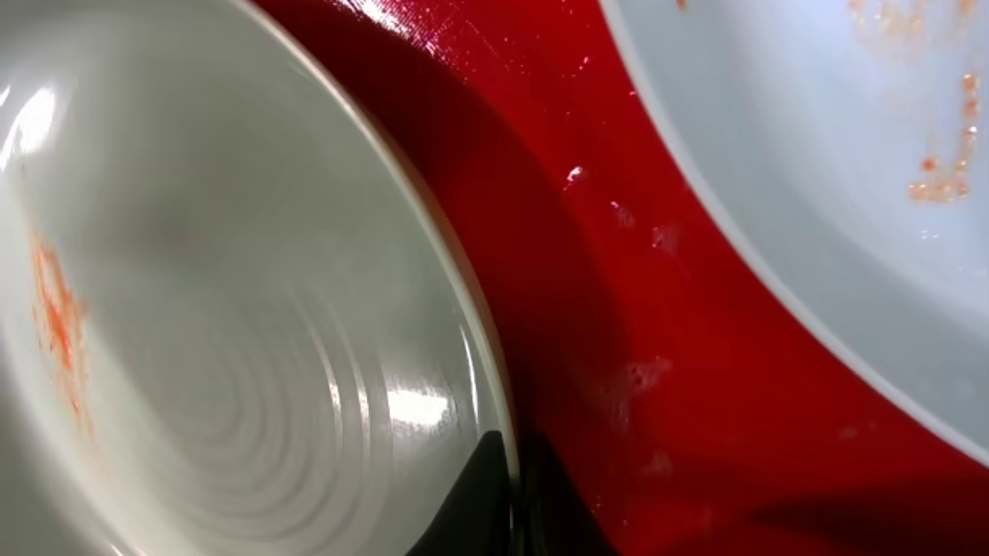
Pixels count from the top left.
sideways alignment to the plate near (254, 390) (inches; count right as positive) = -2.3
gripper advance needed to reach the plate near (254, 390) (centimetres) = 2.3
